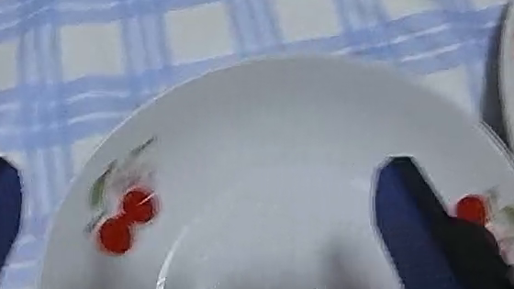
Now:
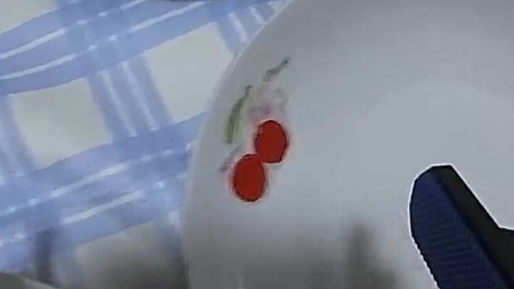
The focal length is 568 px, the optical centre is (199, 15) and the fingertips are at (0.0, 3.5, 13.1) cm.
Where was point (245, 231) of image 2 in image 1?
out of view
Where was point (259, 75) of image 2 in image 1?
out of view
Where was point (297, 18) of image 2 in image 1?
out of view
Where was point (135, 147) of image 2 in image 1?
[452, 17]
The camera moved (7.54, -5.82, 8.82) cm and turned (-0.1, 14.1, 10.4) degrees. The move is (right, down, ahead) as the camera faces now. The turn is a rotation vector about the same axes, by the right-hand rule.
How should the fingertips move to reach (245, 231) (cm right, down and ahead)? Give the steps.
Match in image 1: out of view, so can't triangulate
Depth ~ 16.3 cm
Right of the camera ~ 1.4 cm
Down from the camera ~ 6.6 cm
From the fingertips = (right, down, depth) - fingertips = (1.4, 6.6, 16.3) - (0.0, 3.5, 13.1) = (1.4, 3.1, 3.2) cm
Would closing now pinch that exact spot? no
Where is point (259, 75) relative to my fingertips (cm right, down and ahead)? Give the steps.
Match in image 1: out of view, so can't triangulate
Depth ~ 17.4 cm
Right of the camera = (x - centre x) * depth / focal length = (259 - 199) * 17.4 / 568 = 1.8 cm
Down from the camera = (y - centre y) * depth / focal length = (75 - 15) * 17.4 / 568 = 1.8 cm
From the fingertips = (right, down, depth) - fingertips = (1.8, 1.8, 17.4) - (0.0, 3.5, 13.1) = (1.8, -1.7, 4.3) cm
Would closing now pinch that exact spot? no
